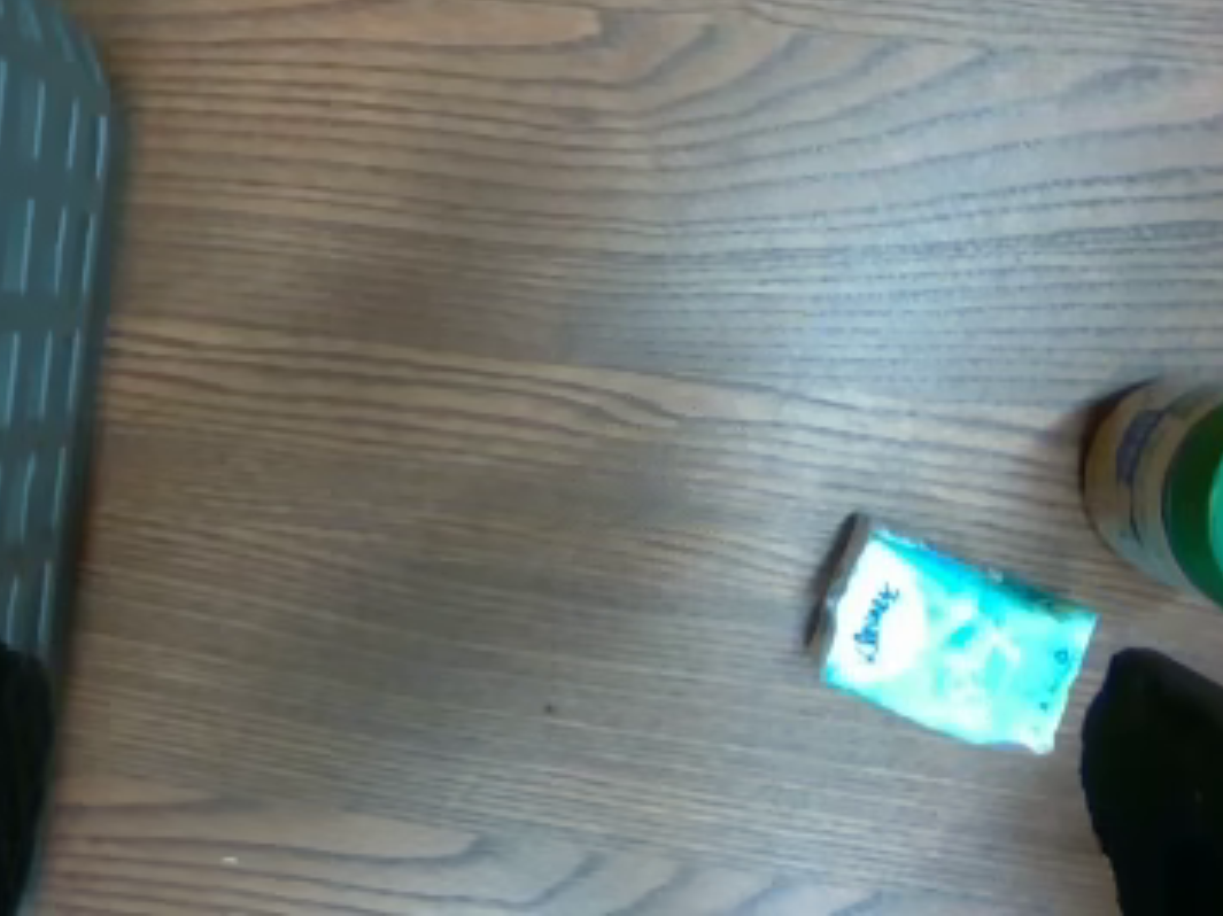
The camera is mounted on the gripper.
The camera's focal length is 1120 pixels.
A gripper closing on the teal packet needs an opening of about 5.1cm.
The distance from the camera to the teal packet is 34.3cm.
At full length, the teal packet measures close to 7.5cm.
